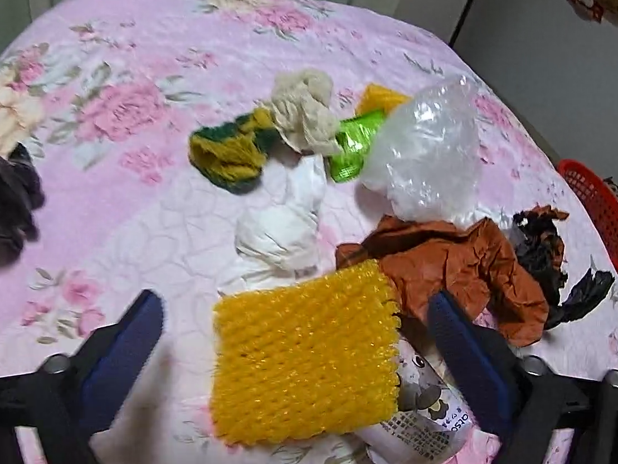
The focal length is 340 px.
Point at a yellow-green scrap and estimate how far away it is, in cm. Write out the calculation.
Position in the image: (232, 154)
Edge pixels: (197, 169), (272, 142)
Apparent size = √((272 − 197)² + (169 − 142)²) = 80 px
Physical size ≈ 5.1 cm
Distance from the camera = focal length × physical size ÷ apparent size = 340 × 5.1 ÷ 80 = 21.7 cm
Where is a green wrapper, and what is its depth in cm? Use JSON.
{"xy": [355, 143], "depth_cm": 23.5}
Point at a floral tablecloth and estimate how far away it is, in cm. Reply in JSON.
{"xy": [115, 71], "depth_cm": 26.9}
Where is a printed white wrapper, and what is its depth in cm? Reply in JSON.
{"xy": [427, 422], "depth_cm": 10.2}
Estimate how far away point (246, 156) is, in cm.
19.8
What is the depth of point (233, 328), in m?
0.117
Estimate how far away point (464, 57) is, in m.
2.234
